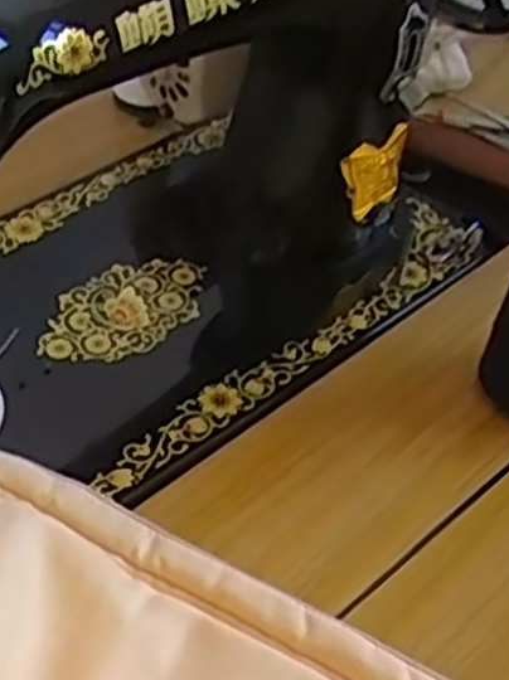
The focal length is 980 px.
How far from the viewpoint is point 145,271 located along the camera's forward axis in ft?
1.58

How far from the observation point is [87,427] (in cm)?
76.1

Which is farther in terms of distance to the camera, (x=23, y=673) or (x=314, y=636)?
(x=314, y=636)

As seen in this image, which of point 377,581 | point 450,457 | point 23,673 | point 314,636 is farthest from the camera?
point 450,457

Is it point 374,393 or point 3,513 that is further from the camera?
point 374,393

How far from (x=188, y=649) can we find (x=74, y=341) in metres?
0.16

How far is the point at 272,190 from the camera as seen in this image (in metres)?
0.49

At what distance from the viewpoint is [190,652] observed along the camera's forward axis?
33.3cm

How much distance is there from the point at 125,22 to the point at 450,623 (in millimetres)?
243

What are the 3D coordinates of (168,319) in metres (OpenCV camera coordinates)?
(-0.041, -0.009, 0.460)

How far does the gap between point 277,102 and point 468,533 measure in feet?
0.69

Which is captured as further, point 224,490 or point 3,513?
point 224,490

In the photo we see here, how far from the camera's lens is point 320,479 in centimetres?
41.1

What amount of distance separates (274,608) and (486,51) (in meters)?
0.45

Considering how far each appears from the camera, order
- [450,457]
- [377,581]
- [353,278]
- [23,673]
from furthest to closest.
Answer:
[353,278]
[450,457]
[377,581]
[23,673]

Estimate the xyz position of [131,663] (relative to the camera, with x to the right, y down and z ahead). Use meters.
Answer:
(-0.042, 0.110, 0.326)

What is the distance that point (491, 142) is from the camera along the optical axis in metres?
0.58

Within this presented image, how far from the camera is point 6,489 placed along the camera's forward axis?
0.37 m

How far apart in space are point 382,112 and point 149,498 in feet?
0.75

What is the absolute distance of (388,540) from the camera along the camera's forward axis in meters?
0.39

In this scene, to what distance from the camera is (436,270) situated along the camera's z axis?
1.667 ft

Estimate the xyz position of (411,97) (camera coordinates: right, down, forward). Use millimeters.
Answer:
(67, -105, 437)

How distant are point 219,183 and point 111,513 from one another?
0.20 m
